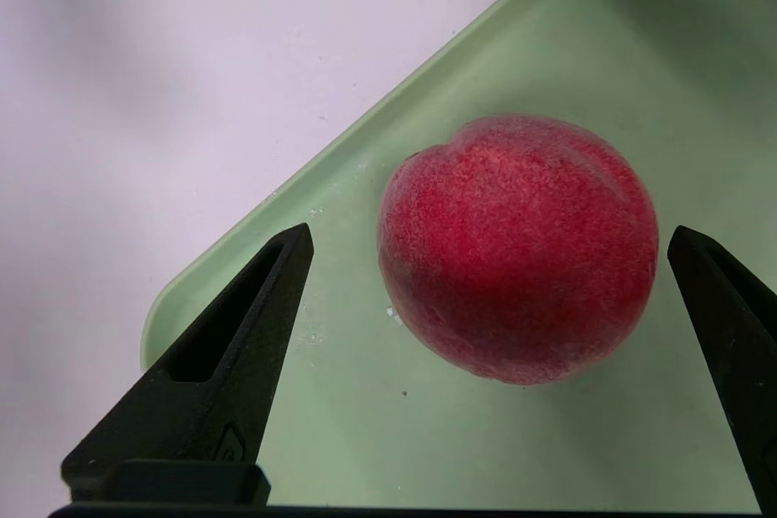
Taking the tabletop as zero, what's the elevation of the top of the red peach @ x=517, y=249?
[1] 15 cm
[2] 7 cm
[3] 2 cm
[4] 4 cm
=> [2]
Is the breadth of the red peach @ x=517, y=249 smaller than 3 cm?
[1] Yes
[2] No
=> [2]
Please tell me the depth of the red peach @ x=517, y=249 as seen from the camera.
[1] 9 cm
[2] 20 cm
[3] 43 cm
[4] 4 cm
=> [1]
